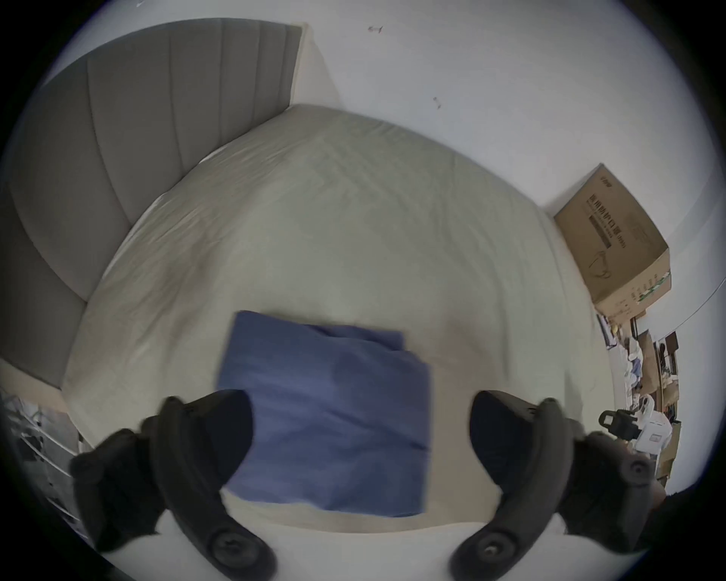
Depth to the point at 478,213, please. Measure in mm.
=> It's about 497 millimeters away.
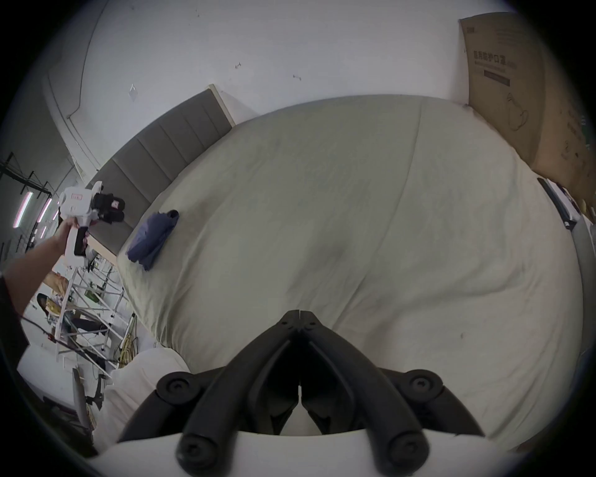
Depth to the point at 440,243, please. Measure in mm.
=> It's about 174 millimeters away.
